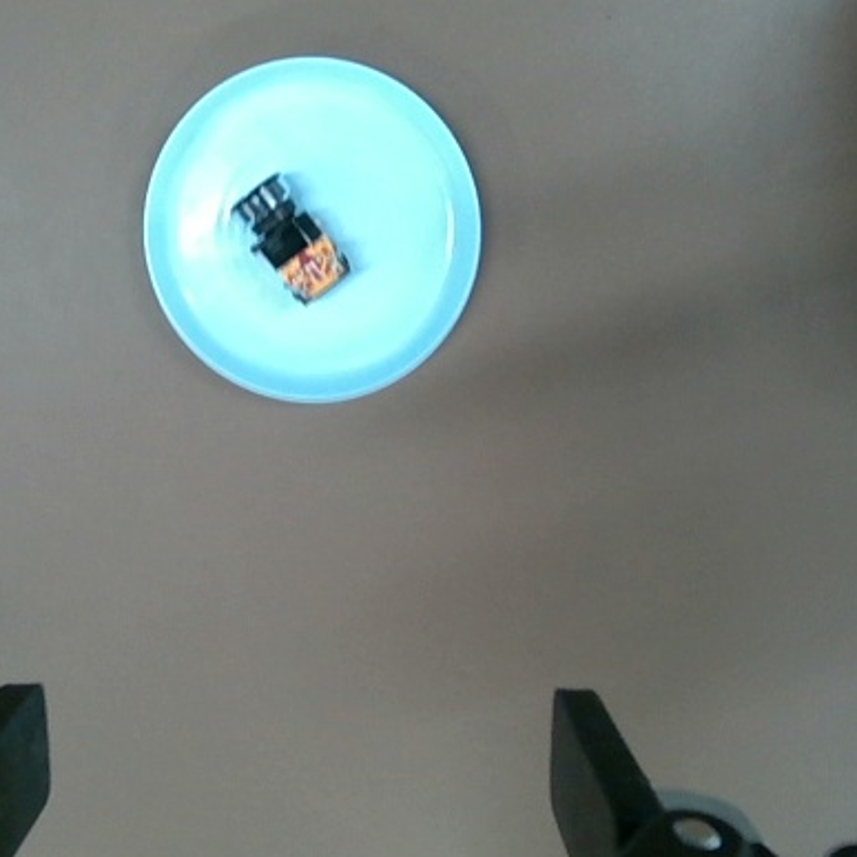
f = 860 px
the blue plate measured width (inches) ... 7.3
distance camera to the blue plate (inches) ... 18.7
distance between the blue plate at (390, 162) and the orange switch at (295, 249) (inches) ... 2.9
